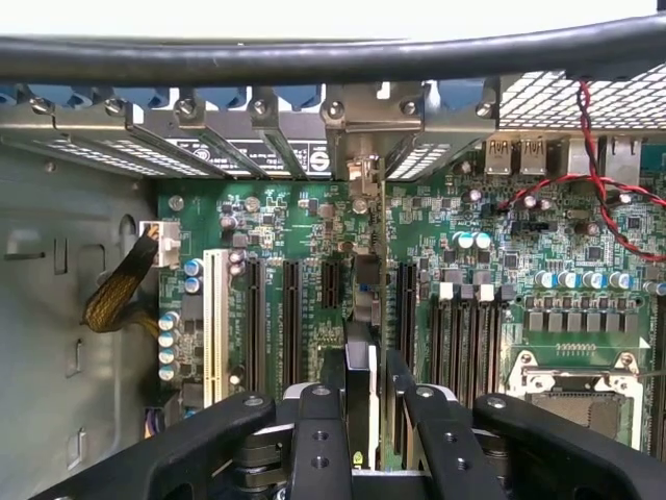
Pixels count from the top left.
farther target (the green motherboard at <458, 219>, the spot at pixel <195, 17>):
green motherboard at <458, 219>
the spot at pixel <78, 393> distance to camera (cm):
17
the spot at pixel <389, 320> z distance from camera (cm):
23
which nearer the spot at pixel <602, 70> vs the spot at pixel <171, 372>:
spot at pixel <602, 70>
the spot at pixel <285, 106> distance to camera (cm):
11
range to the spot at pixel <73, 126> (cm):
11
